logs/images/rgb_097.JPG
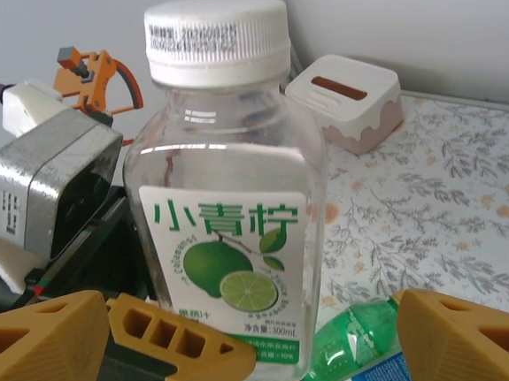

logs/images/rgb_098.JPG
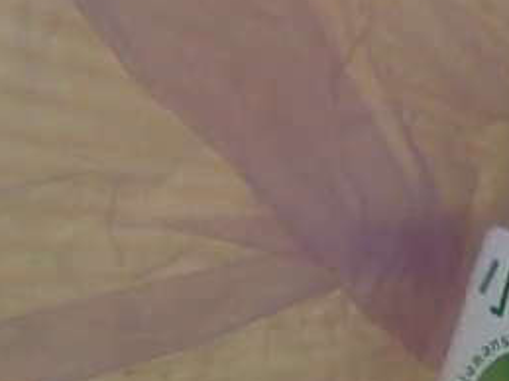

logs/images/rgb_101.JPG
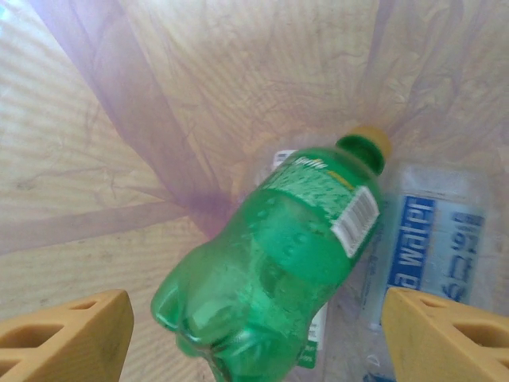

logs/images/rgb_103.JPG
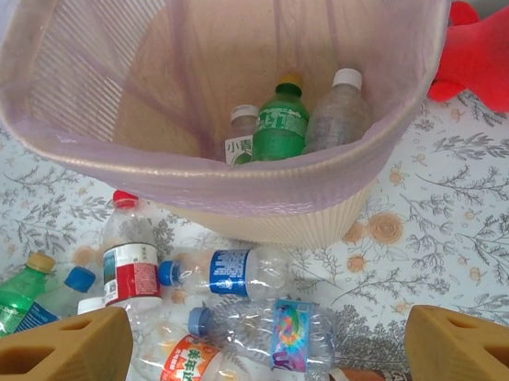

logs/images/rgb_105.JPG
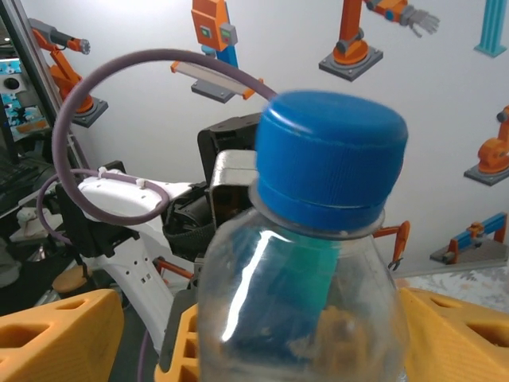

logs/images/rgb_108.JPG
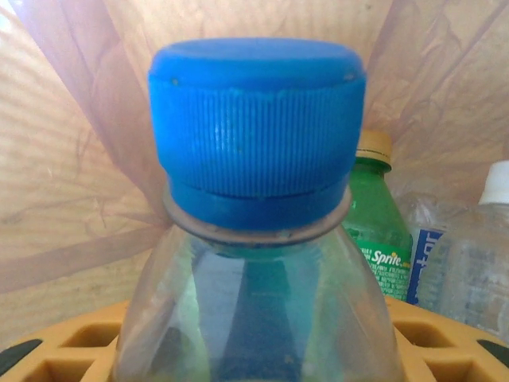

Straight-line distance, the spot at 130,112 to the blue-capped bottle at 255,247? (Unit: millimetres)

100 mm.

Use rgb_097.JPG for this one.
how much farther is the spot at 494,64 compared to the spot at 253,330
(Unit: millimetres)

394 mm.

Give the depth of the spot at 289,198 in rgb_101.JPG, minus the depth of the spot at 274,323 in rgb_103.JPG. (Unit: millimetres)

-252 mm.

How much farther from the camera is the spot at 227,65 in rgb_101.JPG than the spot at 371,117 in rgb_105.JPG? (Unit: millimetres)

93 mm.

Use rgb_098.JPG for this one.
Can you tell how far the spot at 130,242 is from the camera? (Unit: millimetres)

126 mm.

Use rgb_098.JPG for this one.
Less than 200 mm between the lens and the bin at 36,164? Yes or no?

Yes.

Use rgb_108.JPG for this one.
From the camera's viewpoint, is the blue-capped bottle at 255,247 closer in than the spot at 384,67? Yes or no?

Yes.

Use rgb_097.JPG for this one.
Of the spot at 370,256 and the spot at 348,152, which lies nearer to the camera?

The spot at 370,256.

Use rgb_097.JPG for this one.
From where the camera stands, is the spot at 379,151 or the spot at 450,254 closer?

The spot at 450,254.

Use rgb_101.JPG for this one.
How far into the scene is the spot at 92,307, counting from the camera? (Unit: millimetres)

78 mm.

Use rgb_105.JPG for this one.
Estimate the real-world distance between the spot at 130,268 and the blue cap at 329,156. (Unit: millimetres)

477 mm.

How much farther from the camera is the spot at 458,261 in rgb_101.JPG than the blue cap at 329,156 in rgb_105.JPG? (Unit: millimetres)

109 mm.

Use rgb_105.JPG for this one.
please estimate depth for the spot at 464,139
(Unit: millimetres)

675 mm.

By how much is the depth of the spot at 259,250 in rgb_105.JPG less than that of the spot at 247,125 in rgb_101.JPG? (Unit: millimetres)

142 mm.

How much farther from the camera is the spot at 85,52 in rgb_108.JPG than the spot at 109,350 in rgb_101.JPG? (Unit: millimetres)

21 mm.

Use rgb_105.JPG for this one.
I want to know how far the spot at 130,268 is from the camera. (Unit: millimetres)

471 mm.

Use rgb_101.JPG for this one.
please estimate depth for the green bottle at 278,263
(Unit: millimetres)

106 mm.

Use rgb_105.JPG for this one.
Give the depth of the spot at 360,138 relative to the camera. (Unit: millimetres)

56 mm.

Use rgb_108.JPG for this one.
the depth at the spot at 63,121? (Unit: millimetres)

111 mm.

